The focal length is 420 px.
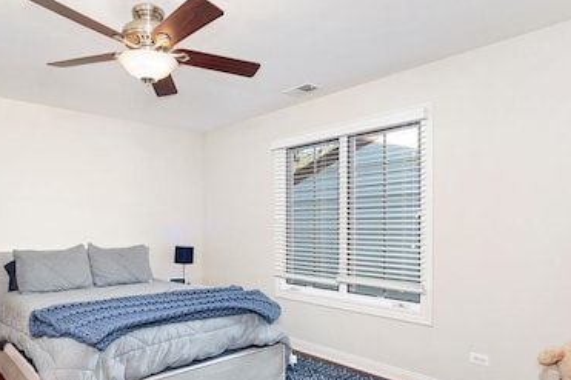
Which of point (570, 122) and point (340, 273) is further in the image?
point (340, 273)

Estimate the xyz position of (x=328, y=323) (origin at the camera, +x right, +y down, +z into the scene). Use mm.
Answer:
(391, 1290, 3983)

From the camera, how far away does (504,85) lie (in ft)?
10.3

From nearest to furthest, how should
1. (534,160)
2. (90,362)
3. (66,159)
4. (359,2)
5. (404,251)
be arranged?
1. (90,362)
2. (359,2)
3. (534,160)
4. (404,251)
5. (66,159)

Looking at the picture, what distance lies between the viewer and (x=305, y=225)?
14.3 feet

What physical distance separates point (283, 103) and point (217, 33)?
5.45ft

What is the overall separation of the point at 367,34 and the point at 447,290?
76.0 inches

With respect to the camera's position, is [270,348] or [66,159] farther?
[66,159]

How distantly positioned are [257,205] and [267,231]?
1.08 feet

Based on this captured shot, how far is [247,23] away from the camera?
267 cm

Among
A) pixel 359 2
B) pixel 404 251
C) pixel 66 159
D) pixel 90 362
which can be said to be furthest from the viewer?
pixel 66 159

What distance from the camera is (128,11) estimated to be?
7.93 ft

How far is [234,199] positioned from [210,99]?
1370 mm

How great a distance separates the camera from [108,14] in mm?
2437

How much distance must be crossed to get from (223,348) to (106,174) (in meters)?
2.73

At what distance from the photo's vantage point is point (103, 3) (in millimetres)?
2327

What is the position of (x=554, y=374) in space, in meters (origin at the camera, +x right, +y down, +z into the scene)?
(1.66, 1.17, 2.77)

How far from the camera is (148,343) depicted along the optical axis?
2354 millimetres

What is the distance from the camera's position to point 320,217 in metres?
4.22

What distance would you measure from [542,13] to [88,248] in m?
4.06

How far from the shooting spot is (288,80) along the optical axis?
12.1ft

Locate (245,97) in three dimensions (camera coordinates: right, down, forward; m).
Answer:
(-0.41, -0.87, 4.07)

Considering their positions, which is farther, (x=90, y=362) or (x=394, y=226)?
(x=394, y=226)
